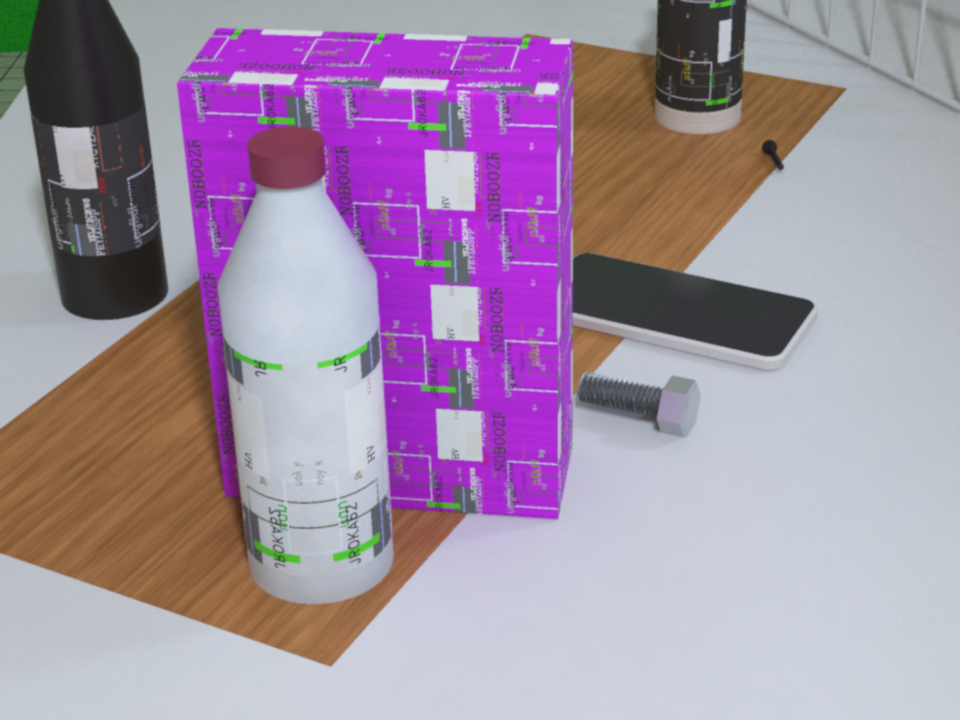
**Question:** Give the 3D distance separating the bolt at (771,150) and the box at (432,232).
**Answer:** 17 inches.

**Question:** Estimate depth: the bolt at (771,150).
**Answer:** 46 inches.

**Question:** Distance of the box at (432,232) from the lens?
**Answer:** 31 inches.

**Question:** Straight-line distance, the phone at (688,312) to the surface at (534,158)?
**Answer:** 10 inches.

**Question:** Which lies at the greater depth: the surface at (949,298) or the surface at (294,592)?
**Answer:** The surface at (949,298).

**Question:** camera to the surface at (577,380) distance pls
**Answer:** 38 inches.

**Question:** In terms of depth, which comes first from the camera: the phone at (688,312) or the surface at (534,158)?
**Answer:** The surface at (534,158).

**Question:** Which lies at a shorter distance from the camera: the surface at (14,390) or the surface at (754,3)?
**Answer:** The surface at (14,390).

